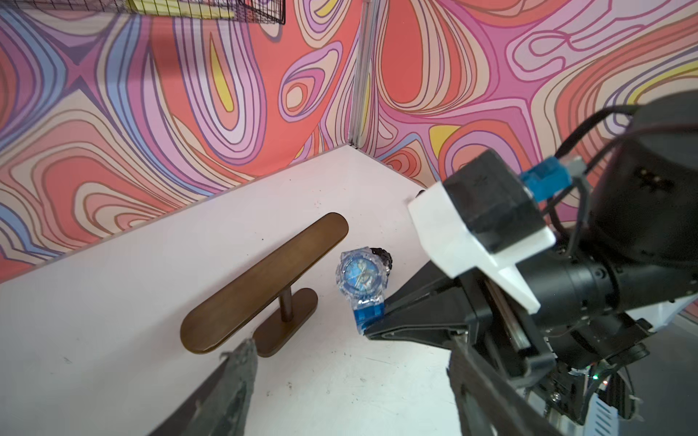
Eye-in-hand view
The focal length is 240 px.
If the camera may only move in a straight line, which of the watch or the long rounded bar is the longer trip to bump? The long rounded bar
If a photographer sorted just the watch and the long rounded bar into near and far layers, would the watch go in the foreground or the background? The foreground
